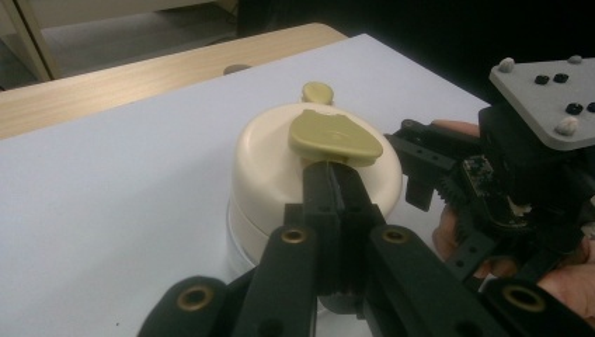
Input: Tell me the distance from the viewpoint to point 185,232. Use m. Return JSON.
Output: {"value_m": 0.220}
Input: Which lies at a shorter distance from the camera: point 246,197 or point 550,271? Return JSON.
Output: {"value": "point 246,197"}
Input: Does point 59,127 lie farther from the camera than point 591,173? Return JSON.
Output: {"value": true}
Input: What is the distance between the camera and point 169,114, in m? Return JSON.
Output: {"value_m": 0.298}
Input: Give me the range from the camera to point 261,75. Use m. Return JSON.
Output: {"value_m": 0.374}
